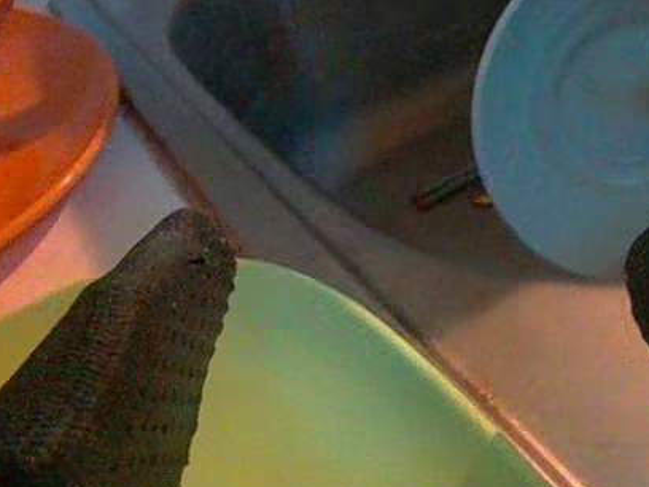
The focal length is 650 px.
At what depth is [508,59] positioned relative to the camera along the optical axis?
25.8cm

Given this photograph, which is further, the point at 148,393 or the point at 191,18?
the point at 191,18

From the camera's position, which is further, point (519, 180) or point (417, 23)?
point (417, 23)

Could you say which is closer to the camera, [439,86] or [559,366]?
[559,366]

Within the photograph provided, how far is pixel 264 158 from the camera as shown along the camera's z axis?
0.23m

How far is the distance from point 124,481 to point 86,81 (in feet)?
0.76

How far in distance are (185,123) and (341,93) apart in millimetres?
214

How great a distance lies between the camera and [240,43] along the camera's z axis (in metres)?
0.38

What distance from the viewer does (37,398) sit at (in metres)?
0.06

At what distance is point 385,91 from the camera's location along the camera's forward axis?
18.53 inches

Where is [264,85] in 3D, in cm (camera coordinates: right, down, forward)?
(-3.8, -10.1, 40.7)

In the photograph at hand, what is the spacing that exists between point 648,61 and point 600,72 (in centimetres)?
2.0

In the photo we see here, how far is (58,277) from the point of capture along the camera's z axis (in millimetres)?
209

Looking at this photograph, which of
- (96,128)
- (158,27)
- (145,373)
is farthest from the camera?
(158,27)

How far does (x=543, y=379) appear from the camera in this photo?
0.466ft

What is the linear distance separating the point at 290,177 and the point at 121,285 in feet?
0.48

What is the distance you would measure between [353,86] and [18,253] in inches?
11.35

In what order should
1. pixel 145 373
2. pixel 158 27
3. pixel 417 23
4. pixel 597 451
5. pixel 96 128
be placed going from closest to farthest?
pixel 145 373, pixel 597 451, pixel 96 128, pixel 158 27, pixel 417 23

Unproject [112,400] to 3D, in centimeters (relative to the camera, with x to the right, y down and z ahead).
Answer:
(-2.1, 1.5, 6.6)

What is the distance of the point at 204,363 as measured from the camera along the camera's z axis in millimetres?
90

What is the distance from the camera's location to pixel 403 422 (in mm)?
133

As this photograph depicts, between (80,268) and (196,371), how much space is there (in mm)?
138

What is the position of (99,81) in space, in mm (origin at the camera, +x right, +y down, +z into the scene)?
(-93, -67, 267)
